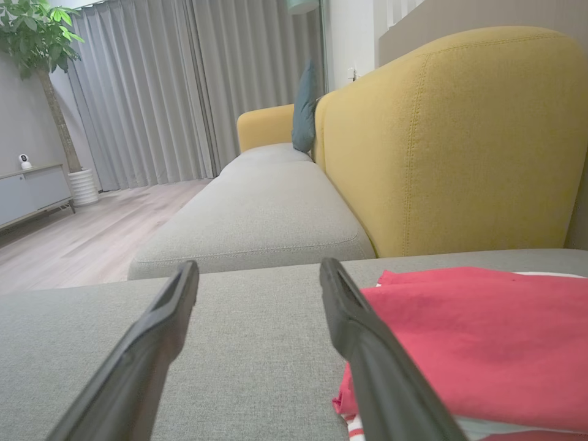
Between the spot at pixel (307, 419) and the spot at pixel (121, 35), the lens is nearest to the spot at pixel (307, 419).
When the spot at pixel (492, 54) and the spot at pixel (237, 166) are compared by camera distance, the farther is the spot at pixel (237, 166).
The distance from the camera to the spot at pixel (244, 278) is 43.0 cm.
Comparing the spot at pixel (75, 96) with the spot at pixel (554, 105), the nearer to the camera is the spot at pixel (554, 105).
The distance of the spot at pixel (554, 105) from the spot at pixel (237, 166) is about 144.5 cm.
